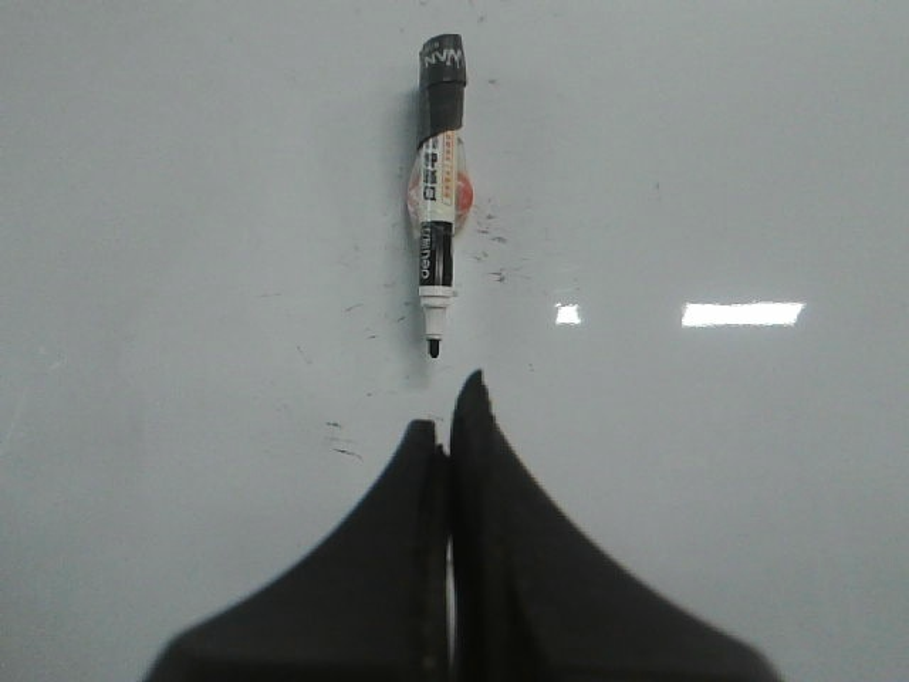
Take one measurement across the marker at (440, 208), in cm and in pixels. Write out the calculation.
True size ≈ 13.1 cm
Edges: (440, 36), (440, 343)
Apparent size = 343 - 36 = 307 px
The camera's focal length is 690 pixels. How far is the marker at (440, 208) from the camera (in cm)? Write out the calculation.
Distance from the camera = focal length × true size / apparent size = 690 × 13.1 / 307 = 29.4 cm
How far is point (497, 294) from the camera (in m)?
0.319
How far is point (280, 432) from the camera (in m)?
0.320
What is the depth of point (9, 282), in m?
0.333
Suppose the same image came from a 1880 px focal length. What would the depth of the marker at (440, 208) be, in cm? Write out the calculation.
Distance from the camera = focal length × true size / apparent size = 1880 × 13.1 / 307 = 80.2 cm
